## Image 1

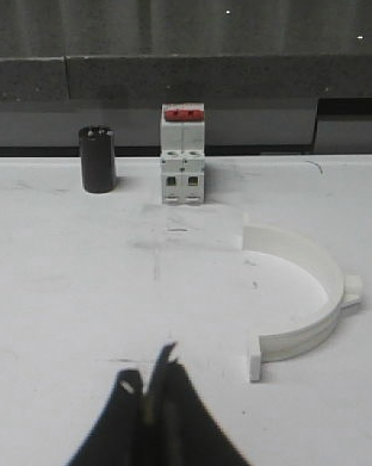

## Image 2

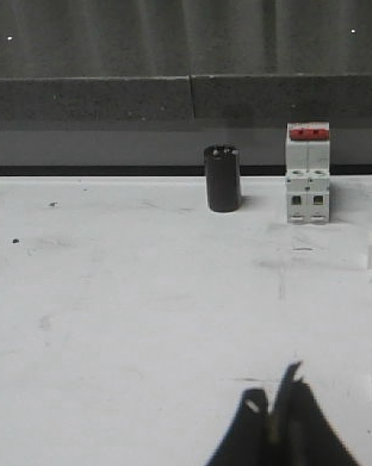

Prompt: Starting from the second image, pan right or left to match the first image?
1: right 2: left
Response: 1: right

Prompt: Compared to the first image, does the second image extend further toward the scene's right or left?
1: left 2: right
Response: 1: left

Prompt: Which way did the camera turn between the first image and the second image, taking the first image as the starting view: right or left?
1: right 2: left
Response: 2: left

